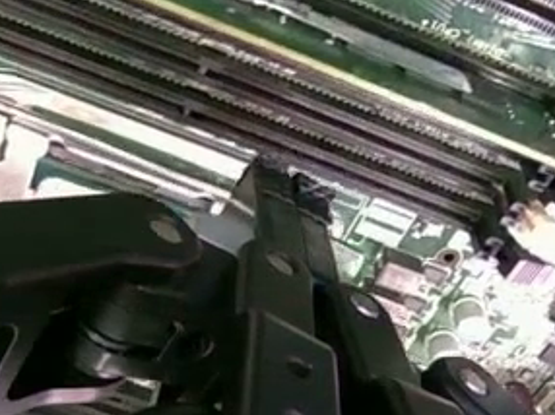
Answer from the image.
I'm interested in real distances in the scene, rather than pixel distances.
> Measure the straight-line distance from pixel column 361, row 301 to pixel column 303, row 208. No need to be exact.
Around 3 cm.
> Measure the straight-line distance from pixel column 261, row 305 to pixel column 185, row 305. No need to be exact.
Around 1 cm.
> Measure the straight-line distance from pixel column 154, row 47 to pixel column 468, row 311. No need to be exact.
Around 10 cm.
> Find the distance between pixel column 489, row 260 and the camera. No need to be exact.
Close to 19 cm.
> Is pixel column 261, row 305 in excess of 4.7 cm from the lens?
yes
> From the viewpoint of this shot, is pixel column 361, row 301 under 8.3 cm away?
no
